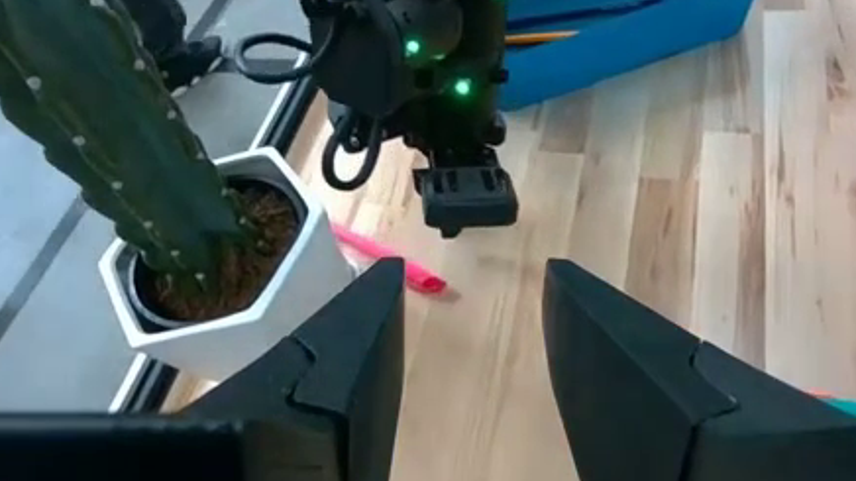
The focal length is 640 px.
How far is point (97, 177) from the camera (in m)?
0.288
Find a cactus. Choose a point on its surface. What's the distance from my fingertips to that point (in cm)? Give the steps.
Where the fingertips would meet: at (485, 291), depth ≈ 11.0 cm
Cactus: at (52, 79), depth ≈ 24.5 cm
Forward = object depth - fingertip depth = 24.5 - 11.0 = 13.5 cm
Right of the fingertips ≈ -15.5 cm
Down from the fingertips ≈ -5.8 cm
Distance = sqrt(forward^2 + right^2 + down^2) = sqrt(13.5^2 + (-15.5)^2 + (-5.8)^2) = 21.4 cm
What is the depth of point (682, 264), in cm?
44.0
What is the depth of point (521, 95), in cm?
55.0
